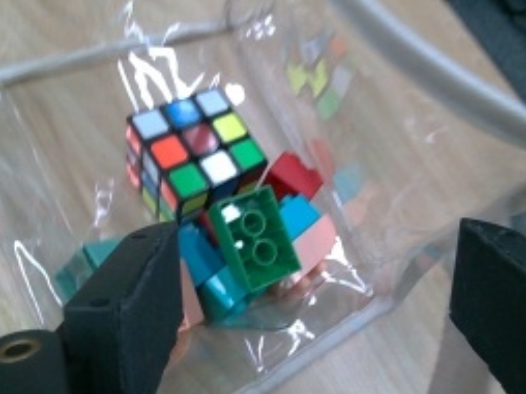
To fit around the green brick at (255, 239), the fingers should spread 36 mm.
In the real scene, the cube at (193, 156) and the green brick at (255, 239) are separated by 53 mm, point to point.
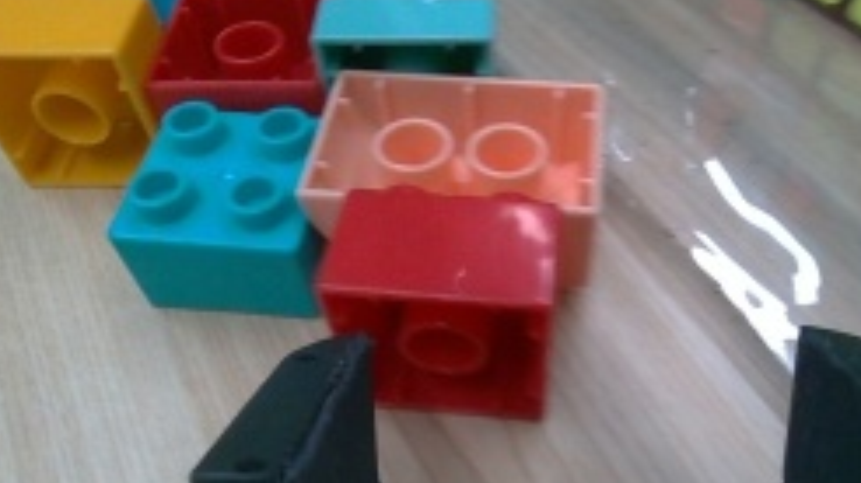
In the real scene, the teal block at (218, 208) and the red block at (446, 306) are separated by 46 mm, point to point.
